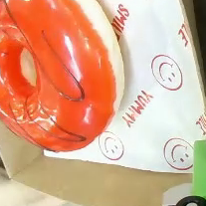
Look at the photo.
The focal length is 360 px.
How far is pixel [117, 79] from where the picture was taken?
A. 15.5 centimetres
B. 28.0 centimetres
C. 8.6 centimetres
A
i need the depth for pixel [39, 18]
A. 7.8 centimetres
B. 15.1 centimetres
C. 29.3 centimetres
B
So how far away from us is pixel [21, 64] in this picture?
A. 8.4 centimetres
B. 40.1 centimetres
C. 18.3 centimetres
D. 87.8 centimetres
C
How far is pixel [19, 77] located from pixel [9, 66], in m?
0.008 metres
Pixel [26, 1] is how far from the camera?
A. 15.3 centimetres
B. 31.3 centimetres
A
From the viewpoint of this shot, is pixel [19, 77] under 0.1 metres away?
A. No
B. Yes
A
